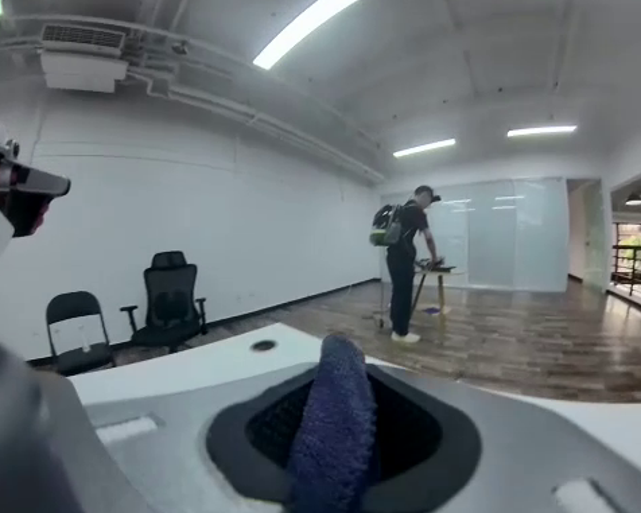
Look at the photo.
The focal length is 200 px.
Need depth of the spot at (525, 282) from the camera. 2693 millimeters
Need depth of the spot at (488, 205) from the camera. 3169 millimeters
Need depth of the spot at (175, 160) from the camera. 2074 millimeters
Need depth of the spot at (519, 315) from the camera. 1779 millimeters
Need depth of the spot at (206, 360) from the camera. 380 millimeters
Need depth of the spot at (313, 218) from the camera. 3609 millimeters
